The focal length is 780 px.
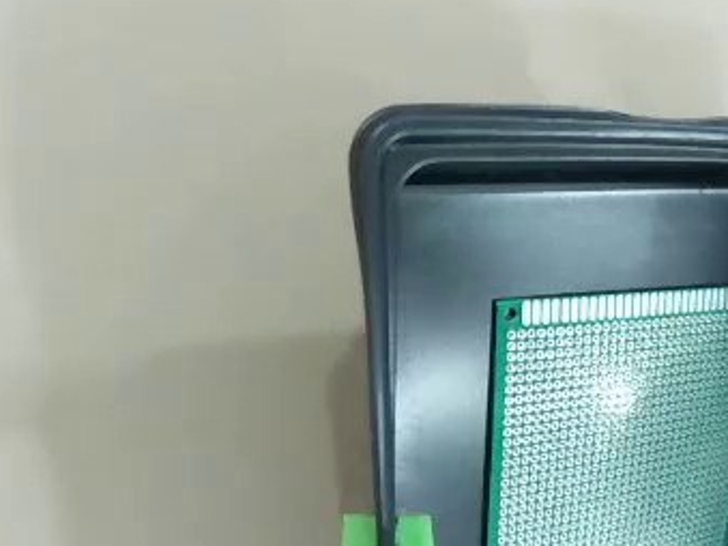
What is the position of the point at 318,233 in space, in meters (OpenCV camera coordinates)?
(-0.012, -0.011, 0.203)

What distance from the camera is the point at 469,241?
0.160 meters

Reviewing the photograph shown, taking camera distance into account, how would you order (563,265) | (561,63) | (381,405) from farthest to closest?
(561,63) → (563,265) → (381,405)

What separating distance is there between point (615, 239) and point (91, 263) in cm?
12.6

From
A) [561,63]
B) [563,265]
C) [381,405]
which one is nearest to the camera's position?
[381,405]

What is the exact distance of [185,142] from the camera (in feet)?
0.624

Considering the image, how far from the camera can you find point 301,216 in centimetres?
20.2

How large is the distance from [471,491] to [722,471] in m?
0.075

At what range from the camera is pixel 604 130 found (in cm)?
13.6

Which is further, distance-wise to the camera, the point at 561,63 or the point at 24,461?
the point at 561,63

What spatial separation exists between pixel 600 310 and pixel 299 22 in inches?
4.17

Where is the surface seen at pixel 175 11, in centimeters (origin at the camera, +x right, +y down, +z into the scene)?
(-4.8, -6.7, 18.6)

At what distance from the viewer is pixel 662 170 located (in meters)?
0.166

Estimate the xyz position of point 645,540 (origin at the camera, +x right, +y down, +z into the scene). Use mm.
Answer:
(74, 69, 185)

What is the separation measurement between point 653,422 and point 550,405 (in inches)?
1.21

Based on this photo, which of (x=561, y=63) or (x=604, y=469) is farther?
(x=561, y=63)

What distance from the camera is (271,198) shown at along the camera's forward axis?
7.82 inches

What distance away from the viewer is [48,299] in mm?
182

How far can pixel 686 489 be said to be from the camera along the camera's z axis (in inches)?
7.31

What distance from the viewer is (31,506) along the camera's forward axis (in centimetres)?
18.4

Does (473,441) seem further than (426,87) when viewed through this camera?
No

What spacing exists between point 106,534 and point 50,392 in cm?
4.1

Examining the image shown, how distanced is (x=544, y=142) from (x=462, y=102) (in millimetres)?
83
